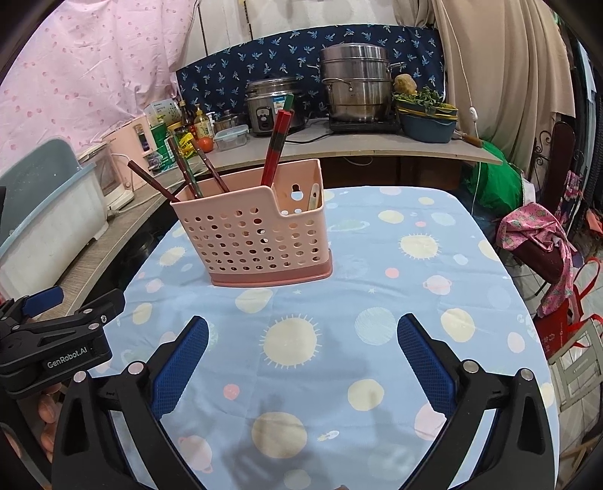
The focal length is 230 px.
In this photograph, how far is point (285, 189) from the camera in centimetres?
29.5

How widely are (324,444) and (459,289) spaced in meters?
0.24

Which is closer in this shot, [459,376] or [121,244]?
[459,376]

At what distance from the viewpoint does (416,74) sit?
772 millimetres

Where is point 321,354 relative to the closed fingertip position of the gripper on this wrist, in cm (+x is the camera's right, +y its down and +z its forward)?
(1.8, 7.1, 10.3)

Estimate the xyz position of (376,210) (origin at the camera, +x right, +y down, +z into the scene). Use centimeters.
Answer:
(14.0, -8.2, 42.3)

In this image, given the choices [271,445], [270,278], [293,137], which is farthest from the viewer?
[293,137]

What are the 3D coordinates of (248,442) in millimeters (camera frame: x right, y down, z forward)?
(-52, 182, 165)

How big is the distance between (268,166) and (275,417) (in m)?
0.25

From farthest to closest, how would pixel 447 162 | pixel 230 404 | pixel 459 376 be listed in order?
pixel 447 162 > pixel 230 404 > pixel 459 376

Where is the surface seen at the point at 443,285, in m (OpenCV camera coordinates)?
(0.185, 0.042, 0.266)

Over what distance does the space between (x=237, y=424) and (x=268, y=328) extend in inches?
4.73

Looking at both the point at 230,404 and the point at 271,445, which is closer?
the point at 271,445

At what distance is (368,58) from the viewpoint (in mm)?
579

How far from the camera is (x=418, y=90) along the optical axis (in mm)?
816

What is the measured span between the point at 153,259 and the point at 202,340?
0.42 metres

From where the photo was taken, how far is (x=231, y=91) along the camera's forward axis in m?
1.00

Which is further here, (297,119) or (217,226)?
(297,119)

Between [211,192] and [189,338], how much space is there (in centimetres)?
25.9

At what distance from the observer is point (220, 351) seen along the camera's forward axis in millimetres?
250

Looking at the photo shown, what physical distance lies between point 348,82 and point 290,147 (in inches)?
12.92

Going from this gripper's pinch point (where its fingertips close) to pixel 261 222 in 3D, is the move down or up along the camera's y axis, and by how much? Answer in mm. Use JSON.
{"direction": "up", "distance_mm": 71}

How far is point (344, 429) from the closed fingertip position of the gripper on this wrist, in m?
0.14

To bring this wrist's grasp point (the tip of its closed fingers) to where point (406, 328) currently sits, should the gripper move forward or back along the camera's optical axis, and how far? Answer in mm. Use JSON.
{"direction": "back", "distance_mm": 40}

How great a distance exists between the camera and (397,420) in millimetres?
162

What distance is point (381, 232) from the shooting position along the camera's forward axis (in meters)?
0.37

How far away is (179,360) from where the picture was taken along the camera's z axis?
74 mm
